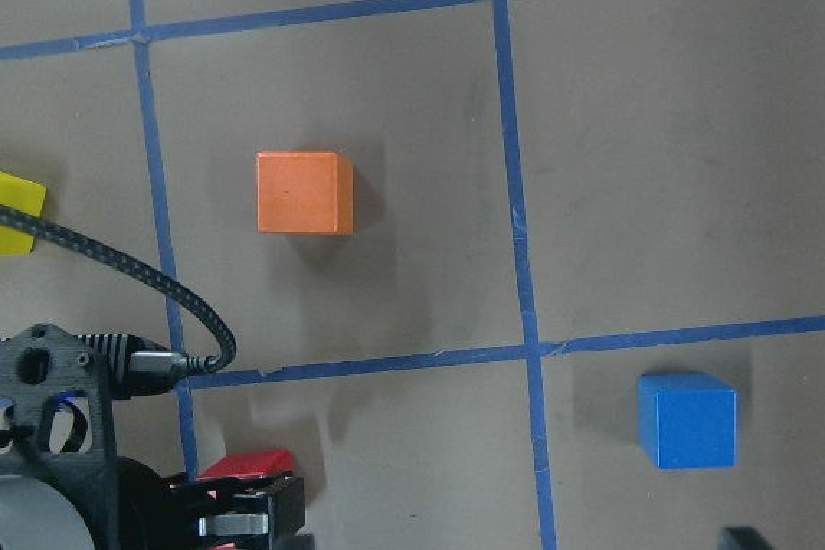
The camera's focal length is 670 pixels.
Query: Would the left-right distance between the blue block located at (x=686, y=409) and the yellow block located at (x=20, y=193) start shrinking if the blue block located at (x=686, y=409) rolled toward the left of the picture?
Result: yes
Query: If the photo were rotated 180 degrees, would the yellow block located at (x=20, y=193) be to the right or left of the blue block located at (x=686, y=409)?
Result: right
